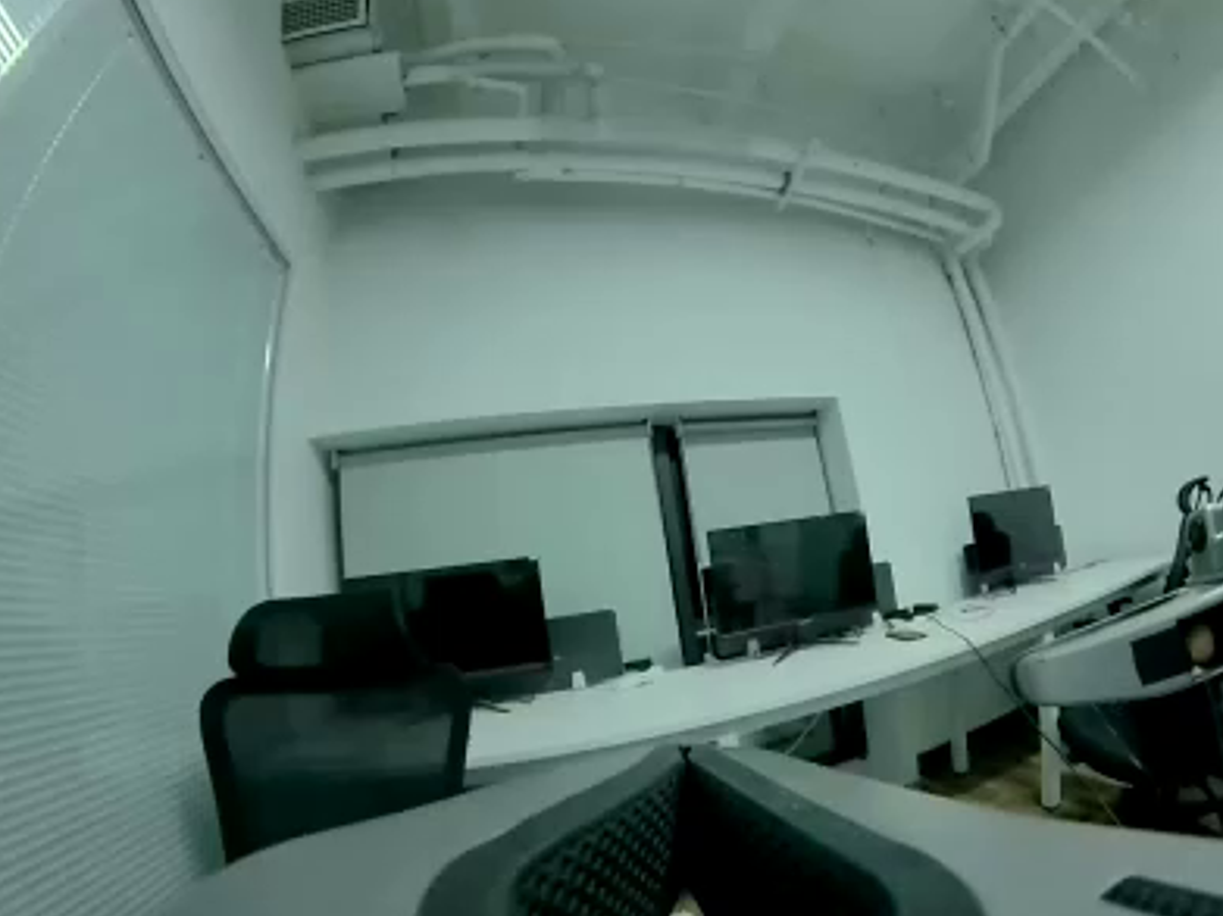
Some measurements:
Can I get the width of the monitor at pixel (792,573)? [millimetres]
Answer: Roughly 405mm.
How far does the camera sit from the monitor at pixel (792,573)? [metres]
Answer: Roughly 1.730m.
